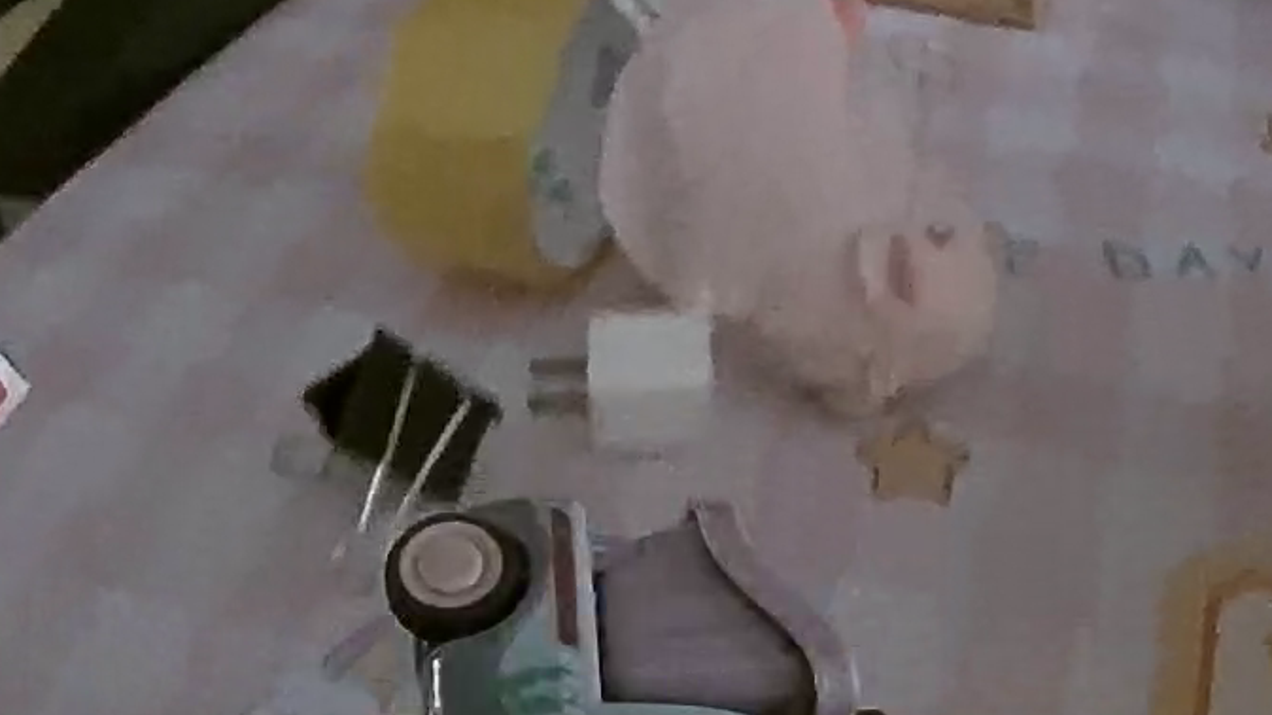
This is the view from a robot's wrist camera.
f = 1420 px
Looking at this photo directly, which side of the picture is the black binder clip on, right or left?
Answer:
left
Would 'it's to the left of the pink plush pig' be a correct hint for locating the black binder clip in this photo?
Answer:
yes
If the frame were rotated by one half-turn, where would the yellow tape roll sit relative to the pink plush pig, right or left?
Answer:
right
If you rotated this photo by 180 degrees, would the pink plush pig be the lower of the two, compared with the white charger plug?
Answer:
yes
